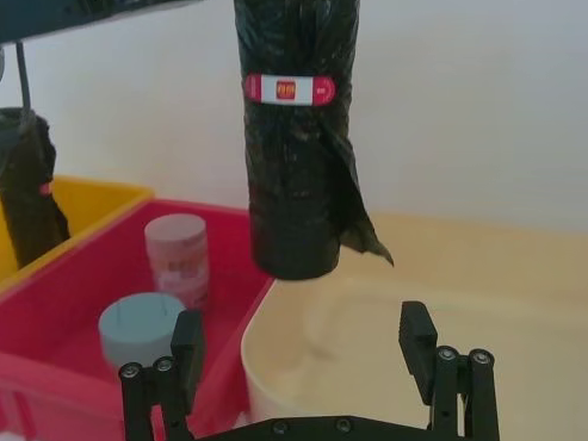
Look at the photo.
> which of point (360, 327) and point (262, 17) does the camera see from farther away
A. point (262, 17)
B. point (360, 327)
B
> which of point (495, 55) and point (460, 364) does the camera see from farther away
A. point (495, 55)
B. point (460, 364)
A
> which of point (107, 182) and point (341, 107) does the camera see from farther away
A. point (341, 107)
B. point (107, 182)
B
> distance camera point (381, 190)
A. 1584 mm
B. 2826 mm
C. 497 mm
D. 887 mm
C
